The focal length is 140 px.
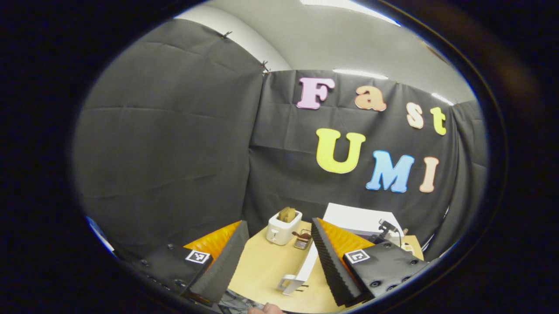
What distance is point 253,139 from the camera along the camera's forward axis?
1.145 metres

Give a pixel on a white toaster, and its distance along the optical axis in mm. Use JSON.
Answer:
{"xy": [284, 226], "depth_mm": 642}

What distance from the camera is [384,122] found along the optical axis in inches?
32.18

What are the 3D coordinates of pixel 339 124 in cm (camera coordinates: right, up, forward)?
(44.0, 30.3, 95.8)

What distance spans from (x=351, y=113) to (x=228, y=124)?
0.919 meters

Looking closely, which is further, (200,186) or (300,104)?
(300,104)

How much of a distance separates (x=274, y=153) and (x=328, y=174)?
44.2cm

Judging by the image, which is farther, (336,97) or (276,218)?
(336,97)

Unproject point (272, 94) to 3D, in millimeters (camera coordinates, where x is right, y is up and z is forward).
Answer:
(-74, 685, 1166)

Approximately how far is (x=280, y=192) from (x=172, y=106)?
984 millimetres

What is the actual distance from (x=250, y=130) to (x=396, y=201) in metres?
1.371

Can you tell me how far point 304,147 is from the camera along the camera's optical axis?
1.020 meters

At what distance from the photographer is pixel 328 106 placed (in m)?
0.993

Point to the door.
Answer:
(305,270)

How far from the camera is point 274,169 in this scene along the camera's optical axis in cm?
107.2

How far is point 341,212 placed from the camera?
0.665 m

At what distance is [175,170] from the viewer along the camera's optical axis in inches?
23.72

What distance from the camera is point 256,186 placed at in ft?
3.618

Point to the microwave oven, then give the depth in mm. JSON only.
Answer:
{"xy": [362, 218], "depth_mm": 593}

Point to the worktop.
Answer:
[266,265]
